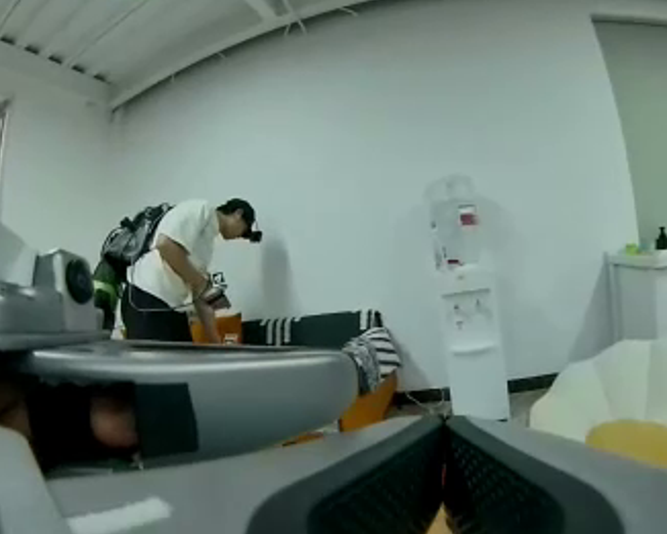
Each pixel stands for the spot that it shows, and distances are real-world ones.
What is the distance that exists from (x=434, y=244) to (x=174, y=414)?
1472mm

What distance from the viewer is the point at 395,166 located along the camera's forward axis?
1744 mm

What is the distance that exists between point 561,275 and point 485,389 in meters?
0.79

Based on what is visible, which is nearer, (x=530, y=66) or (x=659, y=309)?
(x=659, y=309)

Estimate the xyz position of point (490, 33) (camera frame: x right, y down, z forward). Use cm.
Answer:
(84.8, -147.3, 146.1)

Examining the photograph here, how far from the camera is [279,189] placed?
2069 mm

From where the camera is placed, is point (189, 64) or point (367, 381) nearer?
point (367, 381)

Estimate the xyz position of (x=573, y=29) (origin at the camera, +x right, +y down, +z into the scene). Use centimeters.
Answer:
(135.8, -155.0, 123.8)

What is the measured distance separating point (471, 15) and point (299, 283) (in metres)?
2.05

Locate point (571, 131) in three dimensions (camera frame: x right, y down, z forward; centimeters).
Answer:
(129.5, -80.7, 130.9)

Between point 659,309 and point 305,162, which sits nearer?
point 659,309

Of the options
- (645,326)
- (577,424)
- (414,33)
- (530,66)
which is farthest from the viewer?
(414,33)

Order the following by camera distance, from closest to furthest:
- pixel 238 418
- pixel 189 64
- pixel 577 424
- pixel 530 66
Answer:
pixel 238 418 → pixel 577 424 → pixel 530 66 → pixel 189 64

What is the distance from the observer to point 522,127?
4.685 ft

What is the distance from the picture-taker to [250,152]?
2.15 meters

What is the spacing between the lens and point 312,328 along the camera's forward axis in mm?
1960

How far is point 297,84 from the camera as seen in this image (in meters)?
1.99

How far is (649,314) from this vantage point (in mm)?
889

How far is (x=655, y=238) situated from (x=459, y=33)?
5.923 feet

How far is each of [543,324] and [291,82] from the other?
2246 mm

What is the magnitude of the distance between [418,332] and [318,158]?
4.060 feet

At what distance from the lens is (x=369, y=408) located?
135.5 centimetres

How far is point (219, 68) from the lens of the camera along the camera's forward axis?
7.433 ft
